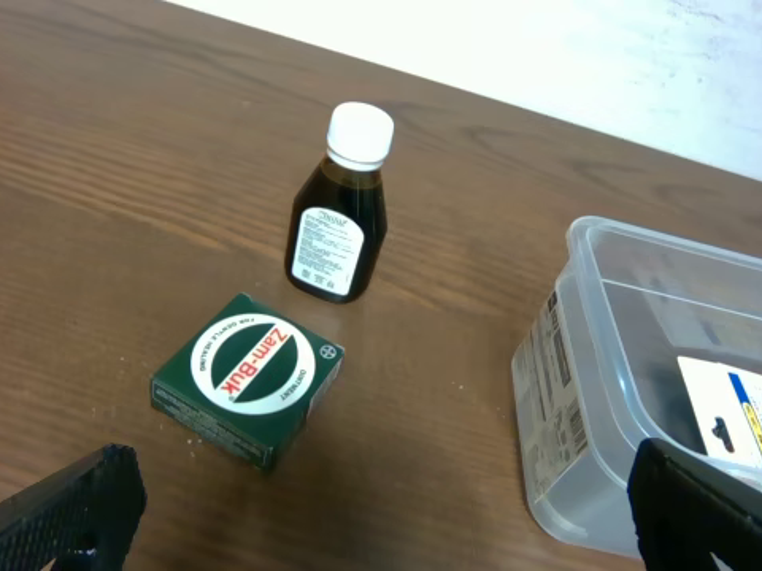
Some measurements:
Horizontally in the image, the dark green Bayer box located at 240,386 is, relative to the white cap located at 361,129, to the left.
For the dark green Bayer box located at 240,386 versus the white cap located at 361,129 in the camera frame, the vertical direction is down.
